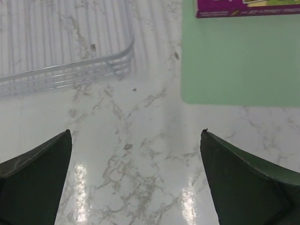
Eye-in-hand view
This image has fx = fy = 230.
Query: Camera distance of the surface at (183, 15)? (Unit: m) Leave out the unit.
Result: 0.351
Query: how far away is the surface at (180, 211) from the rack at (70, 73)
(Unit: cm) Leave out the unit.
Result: 25.1
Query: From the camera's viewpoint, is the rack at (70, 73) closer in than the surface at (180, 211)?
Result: No
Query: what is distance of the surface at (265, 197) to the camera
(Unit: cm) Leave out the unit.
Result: 7.7
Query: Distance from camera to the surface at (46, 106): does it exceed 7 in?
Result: Yes
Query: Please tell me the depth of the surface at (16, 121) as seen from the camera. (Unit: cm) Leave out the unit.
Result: 33.0
